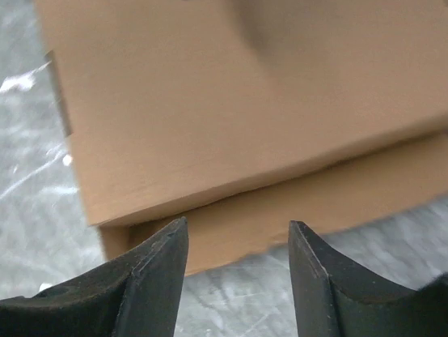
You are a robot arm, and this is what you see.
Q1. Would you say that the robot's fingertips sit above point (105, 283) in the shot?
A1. Yes.

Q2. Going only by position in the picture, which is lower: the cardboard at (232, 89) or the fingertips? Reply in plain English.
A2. In the picture, the fingertips appear lower than the cardboard at (232, 89).

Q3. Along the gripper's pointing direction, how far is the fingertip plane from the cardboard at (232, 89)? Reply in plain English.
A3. The fingertips would come level with the cardboard at (232, 89) after a forward move of 0.106 meters.

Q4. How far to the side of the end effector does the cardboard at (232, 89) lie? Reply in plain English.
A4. The arm's lateral step to align the jaws with the cardboard at (232, 89) is 0.007 meters to the left.

